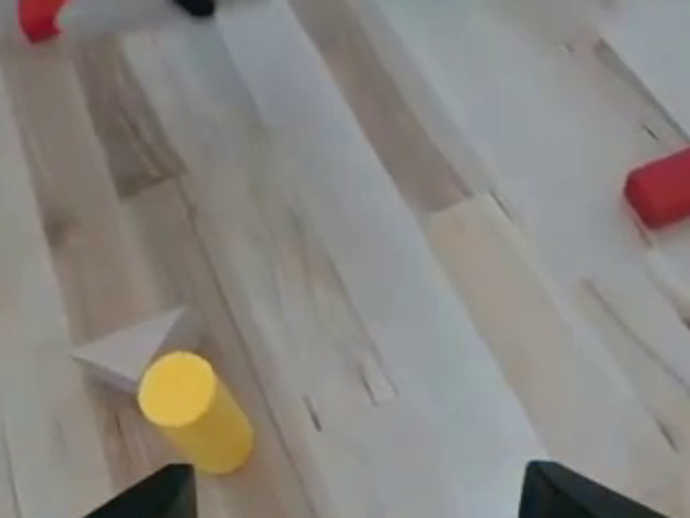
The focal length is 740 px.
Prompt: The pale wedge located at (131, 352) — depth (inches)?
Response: 12.5

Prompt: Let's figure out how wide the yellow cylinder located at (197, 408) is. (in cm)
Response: 2.9

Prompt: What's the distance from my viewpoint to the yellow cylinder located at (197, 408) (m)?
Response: 0.267

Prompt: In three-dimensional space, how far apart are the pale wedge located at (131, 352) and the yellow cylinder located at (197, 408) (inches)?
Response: 2.6

